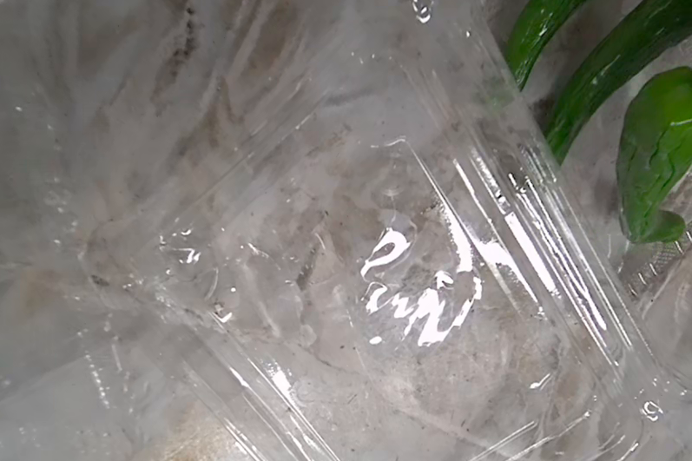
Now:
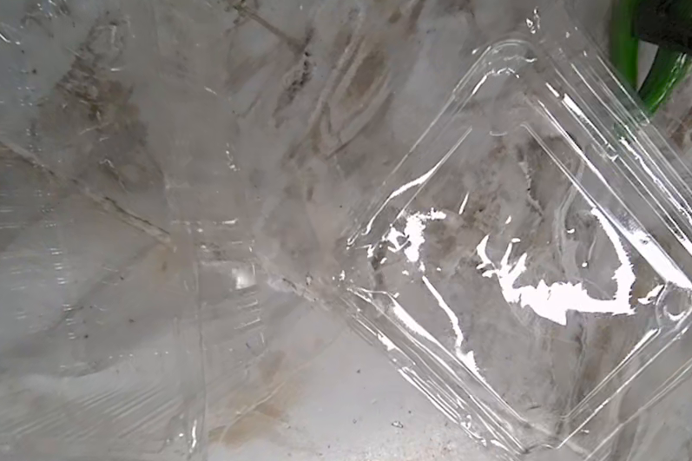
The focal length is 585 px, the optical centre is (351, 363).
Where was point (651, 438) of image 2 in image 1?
[635, 455]
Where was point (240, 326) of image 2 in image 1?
[133, 372]
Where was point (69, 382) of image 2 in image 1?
out of view
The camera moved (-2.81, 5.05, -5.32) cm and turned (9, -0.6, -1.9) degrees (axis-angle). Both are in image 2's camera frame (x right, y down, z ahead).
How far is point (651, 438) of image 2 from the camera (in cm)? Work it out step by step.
Match in image 1: (635, 455)
Lens distortion: small
Without the rotation = (635, 455) rotated by (-9, 0.6, 1.9) degrees = (649, 563)
Parallax in y = 563 - 438 = 125 px
Pixels from centre = 563 - 363 = 200 px
Depth = (focal length * move down - pixels from centre * move ahead) / parallax = (585 * 5.05 - 200 * (-5.32)) / 125 = (2954.25 - (-1064)) / 125 = 4018.25 / 125 = 32.1 cm
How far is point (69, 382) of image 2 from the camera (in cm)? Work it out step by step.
Match in image 1: out of view, so can't triangulate
Estimated depth: about 26.3 cm
